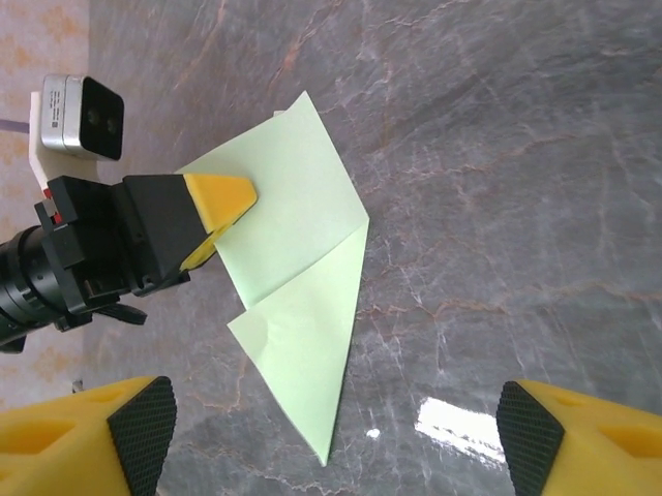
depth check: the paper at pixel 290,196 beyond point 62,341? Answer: nope
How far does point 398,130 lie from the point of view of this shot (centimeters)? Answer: 18.6 centimeters
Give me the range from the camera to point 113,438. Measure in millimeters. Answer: 71 millimeters
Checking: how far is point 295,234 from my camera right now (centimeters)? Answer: 23.1 centimeters
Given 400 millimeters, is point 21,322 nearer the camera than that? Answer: yep
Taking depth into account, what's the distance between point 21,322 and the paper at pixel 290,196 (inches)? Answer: 6.7 inches
